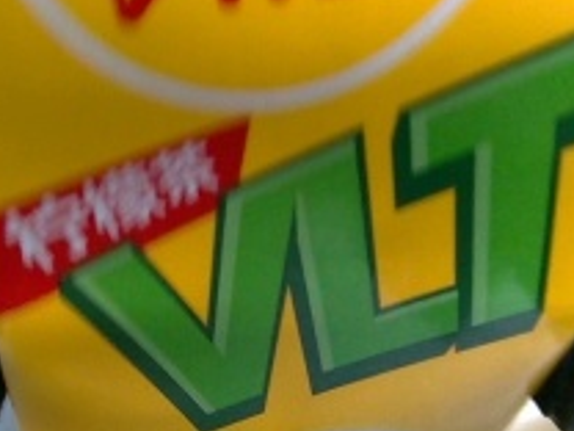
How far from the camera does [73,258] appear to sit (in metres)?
0.050

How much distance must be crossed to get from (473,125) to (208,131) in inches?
0.79

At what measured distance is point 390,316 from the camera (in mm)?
60

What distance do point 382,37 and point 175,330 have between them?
0.109ft

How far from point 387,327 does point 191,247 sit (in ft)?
0.072

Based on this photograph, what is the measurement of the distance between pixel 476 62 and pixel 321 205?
0.052 feet

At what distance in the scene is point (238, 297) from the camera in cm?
5.5

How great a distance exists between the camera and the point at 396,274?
2.21 inches

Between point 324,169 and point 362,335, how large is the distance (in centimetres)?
2.1

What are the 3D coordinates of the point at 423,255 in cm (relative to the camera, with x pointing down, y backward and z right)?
(0.3, -5.5, 1.2)

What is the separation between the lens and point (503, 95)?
0.046 m

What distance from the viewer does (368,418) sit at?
0.072 m

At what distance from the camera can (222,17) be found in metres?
0.039

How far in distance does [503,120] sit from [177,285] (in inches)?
1.19

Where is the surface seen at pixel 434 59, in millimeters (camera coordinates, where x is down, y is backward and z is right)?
(-11, -43, 10)

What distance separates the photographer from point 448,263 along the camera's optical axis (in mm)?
57

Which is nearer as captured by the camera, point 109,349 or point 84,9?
point 84,9

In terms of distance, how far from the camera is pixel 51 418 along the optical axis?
2.59 inches

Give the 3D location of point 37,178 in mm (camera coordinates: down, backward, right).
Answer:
(-3, -45, -20)
